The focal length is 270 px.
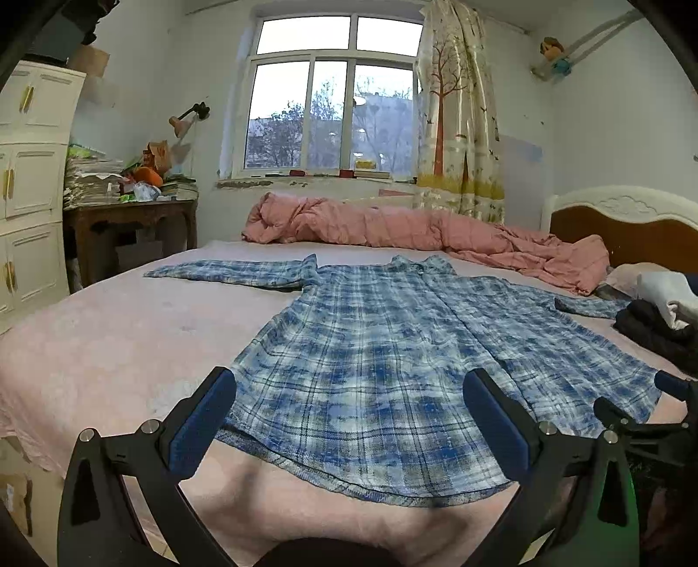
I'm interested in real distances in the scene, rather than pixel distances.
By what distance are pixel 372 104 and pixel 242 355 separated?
1794 millimetres

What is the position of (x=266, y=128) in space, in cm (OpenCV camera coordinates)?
(-54.6, -109.2, 150.5)

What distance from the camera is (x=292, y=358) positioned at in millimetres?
277

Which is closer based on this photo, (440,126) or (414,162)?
(440,126)

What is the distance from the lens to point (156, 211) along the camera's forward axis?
1.076 metres

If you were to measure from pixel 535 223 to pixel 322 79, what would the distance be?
175.6cm

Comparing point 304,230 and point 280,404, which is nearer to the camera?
point 280,404

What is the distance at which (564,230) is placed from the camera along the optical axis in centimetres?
122.3

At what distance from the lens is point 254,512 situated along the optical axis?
4.33 inches

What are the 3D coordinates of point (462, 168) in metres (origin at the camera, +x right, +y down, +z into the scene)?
(0.618, -0.662, 1.244)

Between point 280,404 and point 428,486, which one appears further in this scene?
point 280,404

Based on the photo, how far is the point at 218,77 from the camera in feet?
4.028

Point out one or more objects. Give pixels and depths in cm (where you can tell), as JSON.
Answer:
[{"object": "cream cabinet", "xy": [31, 174]}, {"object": "blue plaid shirt", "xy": [371, 349], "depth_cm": 31.3}, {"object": "pink bed", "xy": [109, 331]}, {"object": "crumpled pink quilt", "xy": [392, 227], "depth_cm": 118.8}, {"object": "printed curtain", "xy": [462, 117], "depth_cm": 114.9}, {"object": "window", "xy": [331, 109]}]

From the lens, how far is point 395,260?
0.771 metres

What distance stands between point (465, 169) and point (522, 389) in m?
1.365

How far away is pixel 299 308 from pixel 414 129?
1.589m

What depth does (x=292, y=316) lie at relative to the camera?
362mm

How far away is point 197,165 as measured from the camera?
4.627 ft
